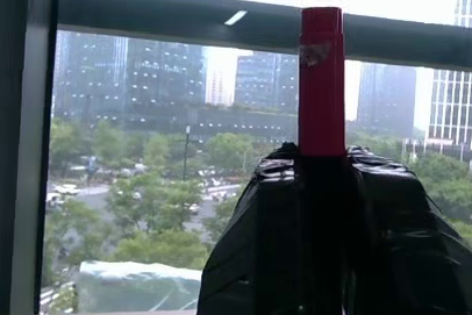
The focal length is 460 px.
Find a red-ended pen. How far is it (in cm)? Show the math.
Pixel: (320, 80)
Endpoints: (321, 7), (321, 156)
Apparent size = 156 - 7 = 149 px
Actual size ≈ 3.0 cm
Depth = focal length * actual size / apparent size = 460 * 3.0 / 149 = 9.3 cm
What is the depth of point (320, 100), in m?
0.091
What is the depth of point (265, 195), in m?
0.071
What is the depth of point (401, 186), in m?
0.075
